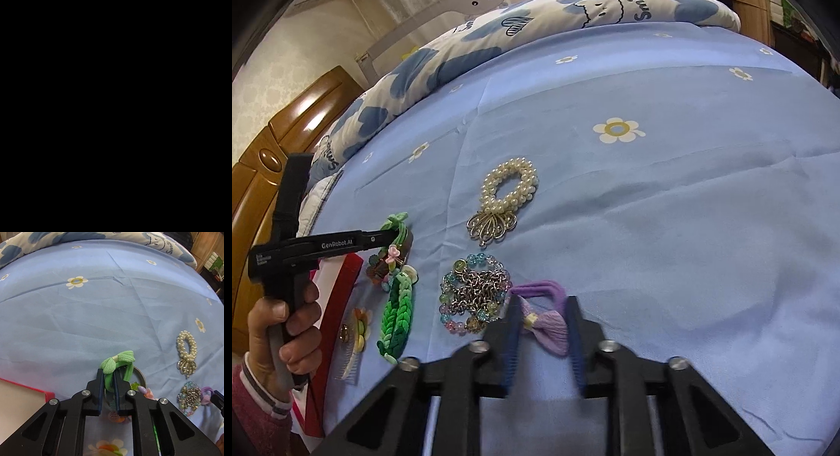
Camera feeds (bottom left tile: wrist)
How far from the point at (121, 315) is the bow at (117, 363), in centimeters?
8.6 cm or so.

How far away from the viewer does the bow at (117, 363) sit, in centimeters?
Estimated at 12.0 cm.

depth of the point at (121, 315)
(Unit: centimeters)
17.0 cm, roughly.

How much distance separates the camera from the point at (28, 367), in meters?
Close to 0.112 m.

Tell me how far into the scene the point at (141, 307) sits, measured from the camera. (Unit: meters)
0.186 m or so.

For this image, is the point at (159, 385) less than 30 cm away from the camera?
yes

